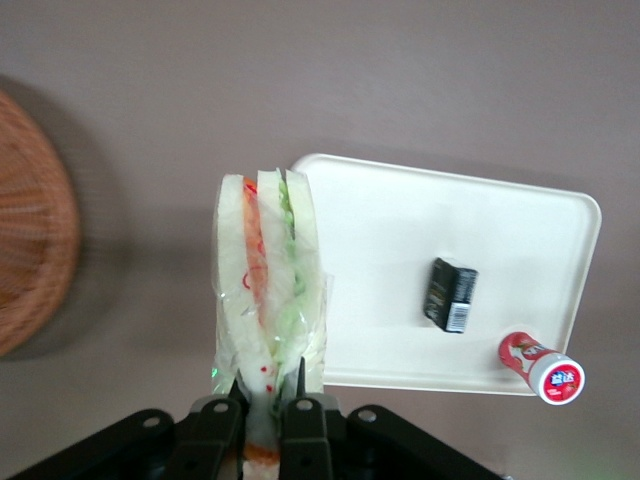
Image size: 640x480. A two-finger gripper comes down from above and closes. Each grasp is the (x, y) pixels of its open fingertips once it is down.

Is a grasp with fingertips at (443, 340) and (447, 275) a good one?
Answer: No

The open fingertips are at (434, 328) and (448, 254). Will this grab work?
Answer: Yes

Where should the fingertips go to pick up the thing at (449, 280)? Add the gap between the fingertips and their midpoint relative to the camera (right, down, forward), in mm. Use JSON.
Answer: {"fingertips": [[417, 292], [475, 296]], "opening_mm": 72, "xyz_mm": [143, 57, 445]}

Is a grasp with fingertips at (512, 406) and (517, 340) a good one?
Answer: No

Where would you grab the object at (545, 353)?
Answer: [[522, 393], [564, 344]]

